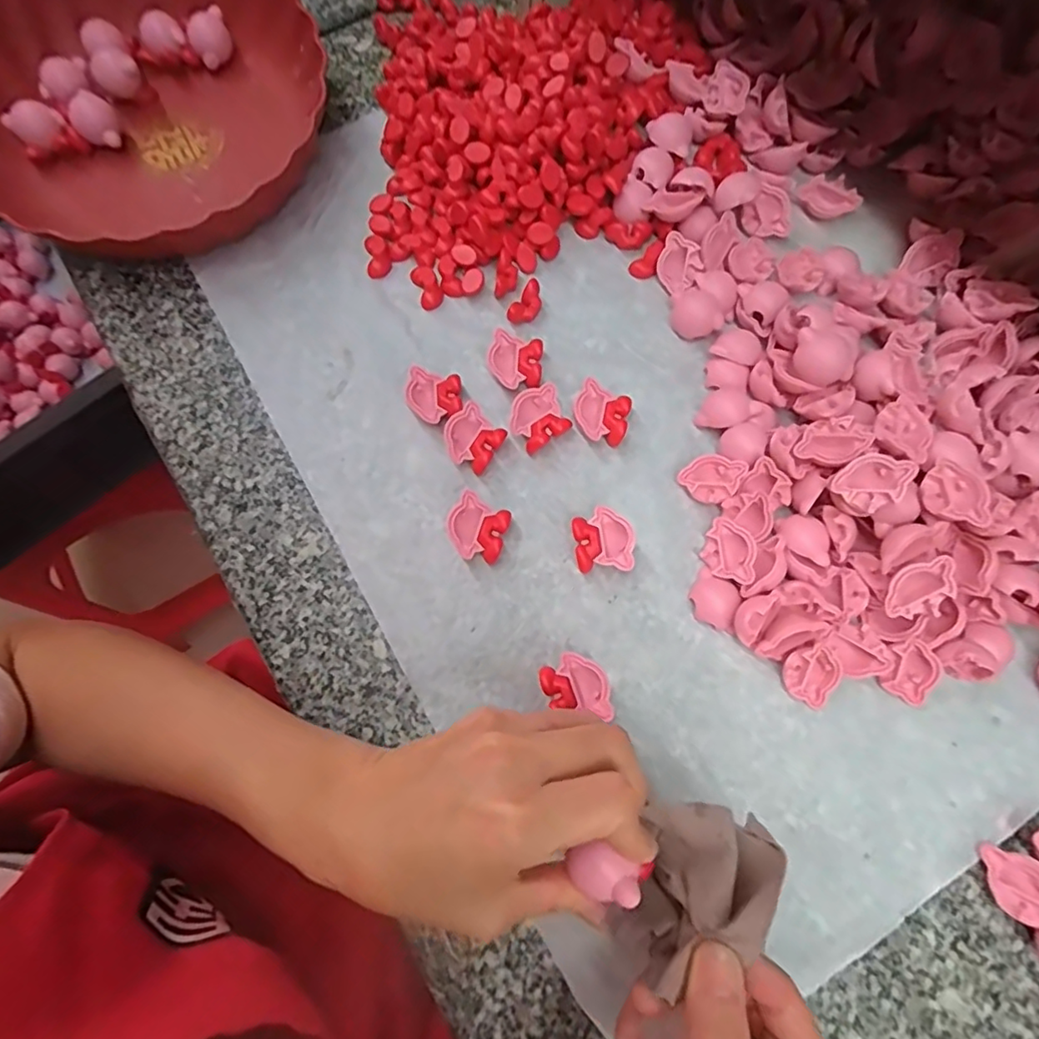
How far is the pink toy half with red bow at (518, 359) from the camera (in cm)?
35.1
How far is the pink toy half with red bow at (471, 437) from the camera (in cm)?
33.6
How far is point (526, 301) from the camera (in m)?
0.358
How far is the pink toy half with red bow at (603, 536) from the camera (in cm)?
31.8
